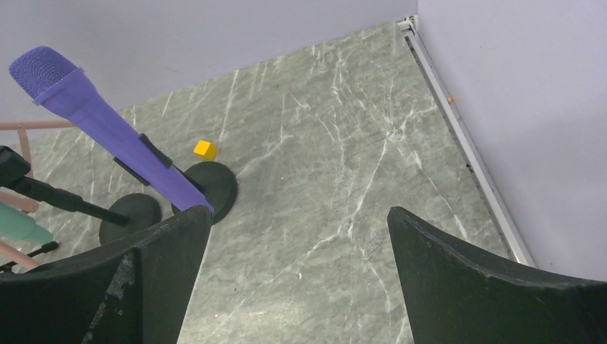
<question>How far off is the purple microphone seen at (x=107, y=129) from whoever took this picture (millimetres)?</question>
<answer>300 millimetres</answer>
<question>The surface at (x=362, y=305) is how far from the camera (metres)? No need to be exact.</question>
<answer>0.39 metres</answer>
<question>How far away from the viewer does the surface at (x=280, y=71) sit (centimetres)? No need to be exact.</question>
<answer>60 centimetres</answer>
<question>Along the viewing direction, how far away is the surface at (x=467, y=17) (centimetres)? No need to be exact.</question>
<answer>40 centimetres</answer>
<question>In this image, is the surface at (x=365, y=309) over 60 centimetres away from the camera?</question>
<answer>no</answer>
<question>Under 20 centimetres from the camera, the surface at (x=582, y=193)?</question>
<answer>no</answer>
